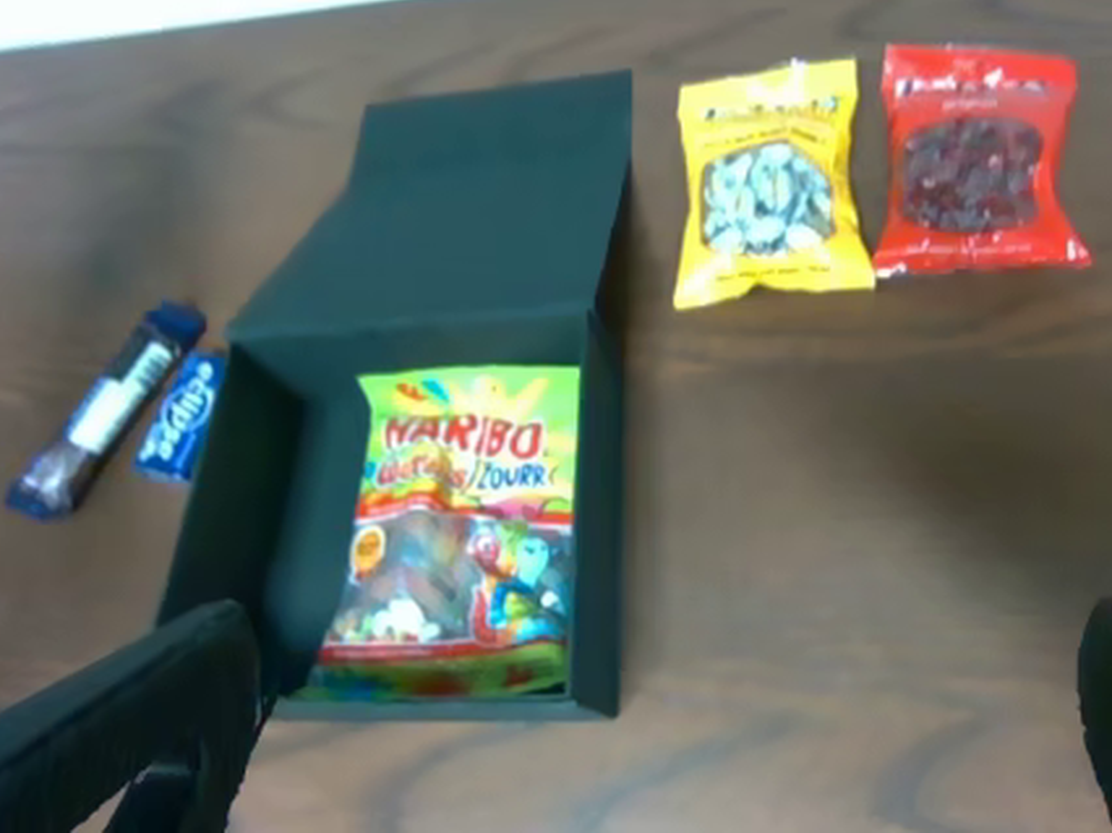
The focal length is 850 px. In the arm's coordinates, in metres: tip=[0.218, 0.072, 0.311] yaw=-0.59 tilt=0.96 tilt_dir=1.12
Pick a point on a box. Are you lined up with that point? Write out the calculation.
Box: pixel (445, 270)
Spot straight below the gripper: (790, 794)
Gap right in the picture ≈ -0.164 m
Gap up in the picture ≈ 0.249 m
Picture right, in the arm's axes = (cos(yaw), sin(yaw)) = (cos(-0.59), sin(-0.59)) = (0.831, -0.556)
Picture up, in the arm's axes = (-sin(yaw), cos(yaw)) = (0.556, 0.831)
Move = gap right × picture right + gap up × picture up = -0.164 × (0.831, -0.556) + 0.249 × (0.556, 0.831) = (0.002, 0.298) m
Goal = tip + move = (0.218, 0.072) + (0.002, 0.298) = (0.220, 0.370) m
Length of the move = √(0.002² + 0.298²) = 0.298 m
Lined up (within 0.02 m)? 0.298 ≥ 0.02, so no
